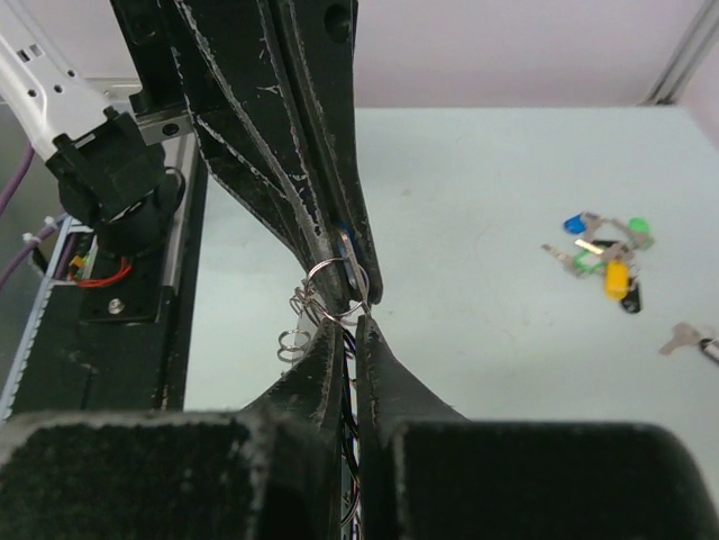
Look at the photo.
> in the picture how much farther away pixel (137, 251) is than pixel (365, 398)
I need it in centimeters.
39.6
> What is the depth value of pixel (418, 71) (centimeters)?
72.5
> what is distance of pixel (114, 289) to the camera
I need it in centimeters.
46.9
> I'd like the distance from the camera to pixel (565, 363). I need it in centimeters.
46.6
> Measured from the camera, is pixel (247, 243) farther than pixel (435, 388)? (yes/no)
yes
